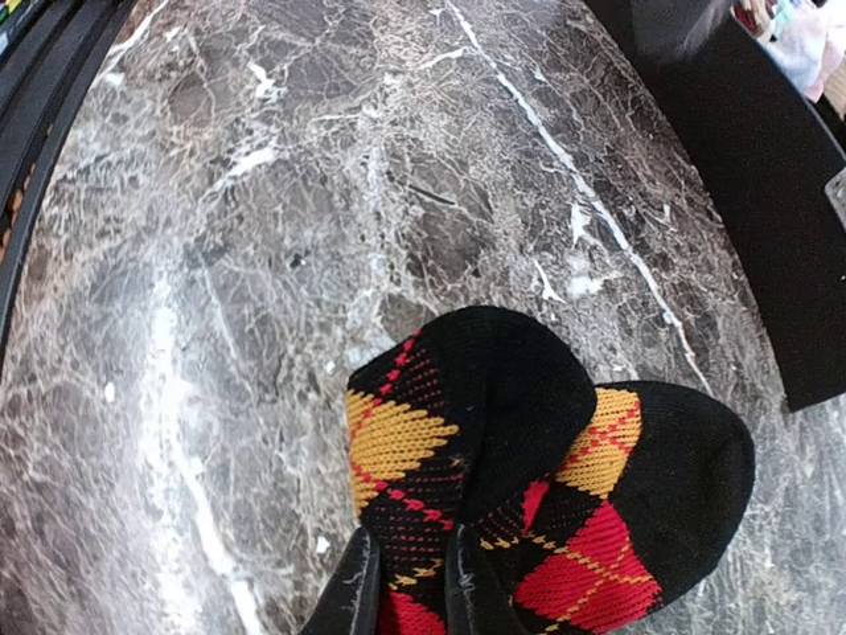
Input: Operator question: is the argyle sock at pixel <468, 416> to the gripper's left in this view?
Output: no
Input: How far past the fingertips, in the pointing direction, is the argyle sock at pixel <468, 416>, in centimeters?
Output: 0.9 cm ahead.
